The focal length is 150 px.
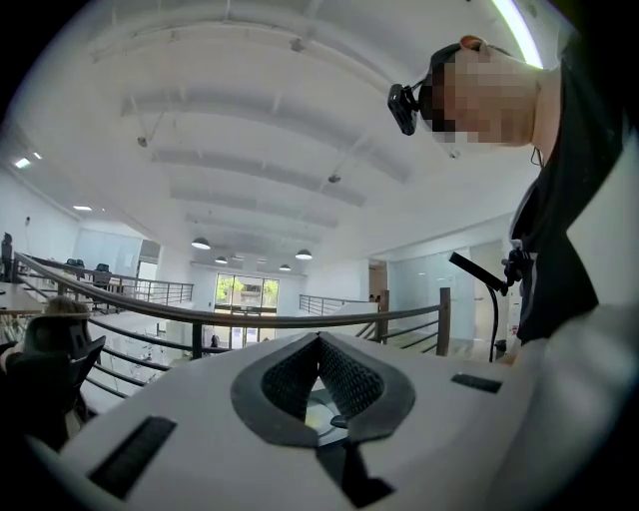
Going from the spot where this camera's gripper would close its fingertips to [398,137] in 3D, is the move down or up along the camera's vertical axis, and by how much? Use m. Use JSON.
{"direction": "up", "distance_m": 2.121}

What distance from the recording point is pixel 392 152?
2390mm

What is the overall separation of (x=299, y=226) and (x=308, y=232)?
57.0cm

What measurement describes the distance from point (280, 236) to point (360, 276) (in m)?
3.371

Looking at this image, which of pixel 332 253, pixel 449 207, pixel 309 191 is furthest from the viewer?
pixel 332 253

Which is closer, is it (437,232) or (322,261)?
(437,232)

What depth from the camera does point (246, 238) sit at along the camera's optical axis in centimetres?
597.9

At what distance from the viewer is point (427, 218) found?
254.9cm

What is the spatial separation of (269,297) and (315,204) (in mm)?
4732

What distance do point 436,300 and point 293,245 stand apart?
5781 mm

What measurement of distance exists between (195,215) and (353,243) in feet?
17.990

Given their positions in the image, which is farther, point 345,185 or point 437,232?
point 345,185

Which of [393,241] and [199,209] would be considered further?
[199,209]

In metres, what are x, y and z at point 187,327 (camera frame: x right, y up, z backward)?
(-5.756, -3.157, -4.989)

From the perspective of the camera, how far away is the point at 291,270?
7093 mm

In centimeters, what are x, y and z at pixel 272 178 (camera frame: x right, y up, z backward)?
(-110.4, 183.2, -324.8)

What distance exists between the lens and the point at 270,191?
3.909 meters

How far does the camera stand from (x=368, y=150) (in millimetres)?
2431

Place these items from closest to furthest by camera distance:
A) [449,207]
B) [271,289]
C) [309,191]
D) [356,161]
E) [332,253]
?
[449,207]
[356,161]
[309,191]
[332,253]
[271,289]

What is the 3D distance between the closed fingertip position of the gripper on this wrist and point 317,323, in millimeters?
1128

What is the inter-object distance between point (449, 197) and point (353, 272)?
133.11 inches

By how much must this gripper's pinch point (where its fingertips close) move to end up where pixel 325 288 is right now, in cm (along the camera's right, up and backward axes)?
(27.6, -130.9, -599.4)

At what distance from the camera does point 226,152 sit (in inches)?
100.44

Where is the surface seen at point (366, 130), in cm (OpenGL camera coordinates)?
(78.9, 207.7, -201.2)

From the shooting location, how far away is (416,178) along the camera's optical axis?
109.11 inches

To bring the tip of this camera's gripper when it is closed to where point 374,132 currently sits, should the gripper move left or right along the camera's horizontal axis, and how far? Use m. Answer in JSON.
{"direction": "right", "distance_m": 0.939}

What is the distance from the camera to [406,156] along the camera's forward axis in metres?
2.405
